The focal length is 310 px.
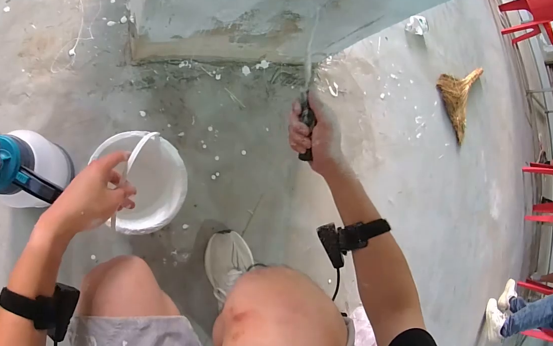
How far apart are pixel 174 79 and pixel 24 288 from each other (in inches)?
22.01

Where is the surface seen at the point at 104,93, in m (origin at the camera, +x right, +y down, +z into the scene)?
(-0.363, -0.189, 0.586)

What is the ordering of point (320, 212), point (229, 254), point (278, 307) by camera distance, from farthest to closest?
point (320, 212), point (229, 254), point (278, 307)

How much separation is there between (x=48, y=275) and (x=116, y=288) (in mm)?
102

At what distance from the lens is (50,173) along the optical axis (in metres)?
0.402

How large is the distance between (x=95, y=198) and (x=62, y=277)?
361 millimetres

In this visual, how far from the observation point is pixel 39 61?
20.22 inches

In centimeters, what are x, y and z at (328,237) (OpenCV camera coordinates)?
(8.4, 9.8, 47.4)

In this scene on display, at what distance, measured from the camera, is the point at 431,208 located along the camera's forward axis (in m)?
1.120

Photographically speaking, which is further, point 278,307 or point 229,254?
point 229,254

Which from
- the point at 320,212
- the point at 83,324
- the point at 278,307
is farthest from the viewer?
the point at 320,212

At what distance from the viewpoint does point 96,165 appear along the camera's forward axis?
324mm

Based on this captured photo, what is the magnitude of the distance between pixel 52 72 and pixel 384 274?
29.12 inches

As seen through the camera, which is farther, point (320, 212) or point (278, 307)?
point (320, 212)

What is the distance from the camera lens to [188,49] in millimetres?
633

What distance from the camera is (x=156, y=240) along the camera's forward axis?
628 millimetres

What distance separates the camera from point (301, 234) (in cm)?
77.9

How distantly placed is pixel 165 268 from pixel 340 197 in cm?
41.6

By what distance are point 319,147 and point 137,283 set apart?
316mm

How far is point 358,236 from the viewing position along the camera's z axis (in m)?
0.425

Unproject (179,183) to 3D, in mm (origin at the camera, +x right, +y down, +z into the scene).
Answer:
(-170, 16, 527)

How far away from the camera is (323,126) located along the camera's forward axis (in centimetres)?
44.3
